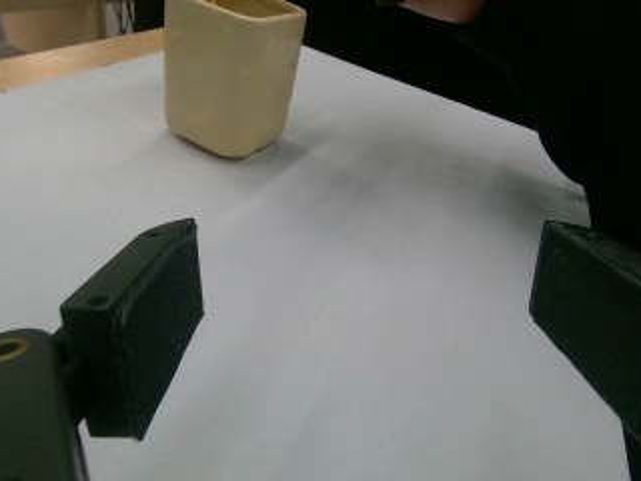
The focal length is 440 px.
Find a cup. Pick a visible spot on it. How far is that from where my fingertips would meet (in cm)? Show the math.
Where the fingertips would meet: pixel (361, 265), depth ≈ 11.2 cm
Cup: pixel (233, 37), depth ≈ 29.1 cm
Forward = object depth - fingertip depth = 29.1 - 11.2 = 17.9 cm
Right of the fingertips ≈ -6.9 cm
Down from the fingertips ≈ -14.3 cm
Total distance = sqrt(forward^2 + right^2 + down^2) = sqrt(17.9^2 + (-6.9)^2 + (-14.3)^2) = 23.9 cm
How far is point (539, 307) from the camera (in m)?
0.098
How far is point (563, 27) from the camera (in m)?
0.314
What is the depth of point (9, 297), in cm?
21.6
